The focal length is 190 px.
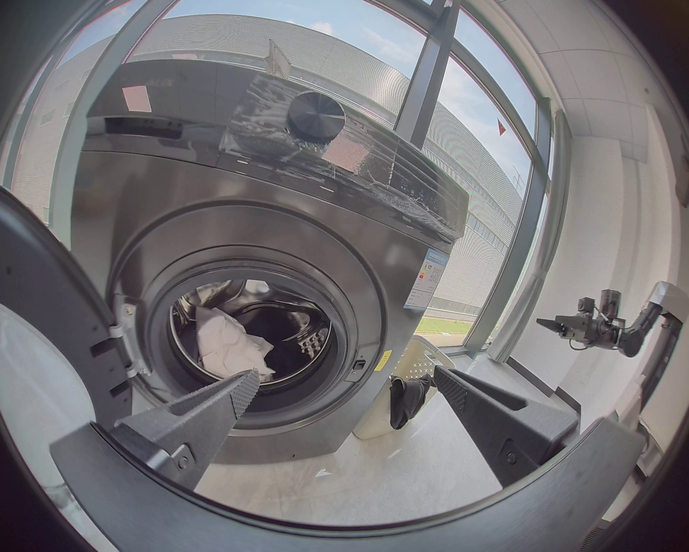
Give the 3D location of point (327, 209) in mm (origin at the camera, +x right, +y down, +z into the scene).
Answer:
(-19, -77, 212)

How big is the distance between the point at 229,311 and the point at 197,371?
0.722ft

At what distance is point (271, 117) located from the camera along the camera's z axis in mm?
144

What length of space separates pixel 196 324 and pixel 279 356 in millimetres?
253

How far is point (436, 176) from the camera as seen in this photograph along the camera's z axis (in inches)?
9.89

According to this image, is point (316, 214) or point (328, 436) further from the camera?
point (328, 436)

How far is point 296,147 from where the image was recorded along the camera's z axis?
0.166 meters

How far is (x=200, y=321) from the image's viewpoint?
0.417m

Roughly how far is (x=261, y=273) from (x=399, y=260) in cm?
19.5

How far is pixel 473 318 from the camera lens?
1.536 meters

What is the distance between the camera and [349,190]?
207 mm

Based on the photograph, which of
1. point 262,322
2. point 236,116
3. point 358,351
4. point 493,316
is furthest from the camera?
point 493,316

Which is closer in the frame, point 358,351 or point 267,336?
point 358,351

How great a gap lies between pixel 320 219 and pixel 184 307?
1.701 feet

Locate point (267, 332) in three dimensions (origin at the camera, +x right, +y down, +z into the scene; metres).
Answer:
(-0.250, 0.186, 0.567)

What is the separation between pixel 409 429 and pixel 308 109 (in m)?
1.060

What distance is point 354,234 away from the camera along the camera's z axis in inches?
9.37

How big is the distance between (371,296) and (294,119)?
25.1cm

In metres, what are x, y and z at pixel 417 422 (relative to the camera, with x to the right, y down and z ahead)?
(0.349, 0.704, 0.715)

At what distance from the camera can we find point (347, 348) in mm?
313

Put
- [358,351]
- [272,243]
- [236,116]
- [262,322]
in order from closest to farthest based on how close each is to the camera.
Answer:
[236,116], [272,243], [358,351], [262,322]

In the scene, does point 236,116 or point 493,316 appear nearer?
point 236,116

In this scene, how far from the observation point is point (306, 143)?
0.549 ft
